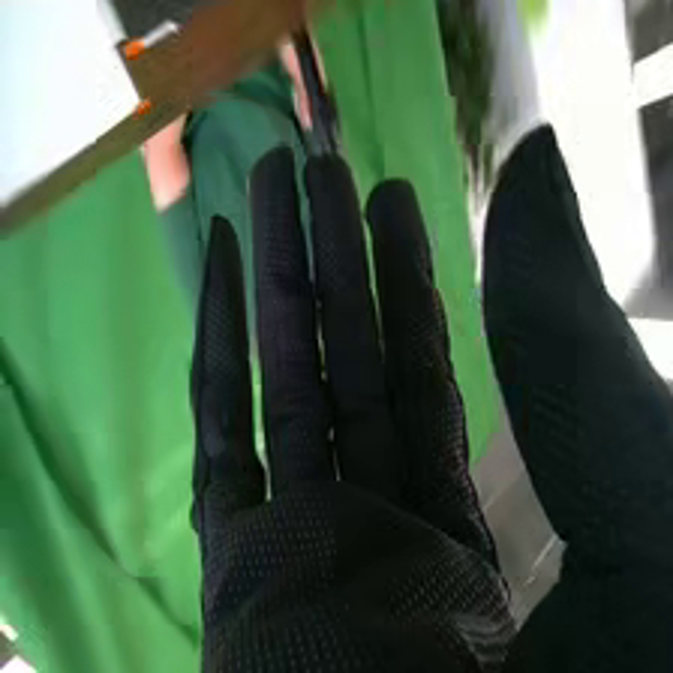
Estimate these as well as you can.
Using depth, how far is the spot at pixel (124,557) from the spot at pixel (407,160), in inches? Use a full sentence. The direct distance between the spot at pixel (124,557) and the spot at pixel (407,160) works out to 55.8 inches.
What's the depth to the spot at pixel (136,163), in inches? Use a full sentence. The camera is separated from the spot at pixel (136,163) by 46.4 inches.
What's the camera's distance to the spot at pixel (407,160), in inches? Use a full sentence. The distance between the lens and the spot at pixel (407,160) is 57.7 inches.
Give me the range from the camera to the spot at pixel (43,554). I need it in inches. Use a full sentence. The z-distance from the camera to the spot at pixel (43,554) is 45.9 inches.
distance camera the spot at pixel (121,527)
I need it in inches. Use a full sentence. The distance between the lens and the spot at pixel (121,527) is 48.6 inches.
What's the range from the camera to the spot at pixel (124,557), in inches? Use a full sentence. In camera coordinates, the spot at pixel (124,557) has a depth of 48.9 inches.
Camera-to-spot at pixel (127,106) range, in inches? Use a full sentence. The distance from the camera to the spot at pixel (127,106) is 11.4 inches.
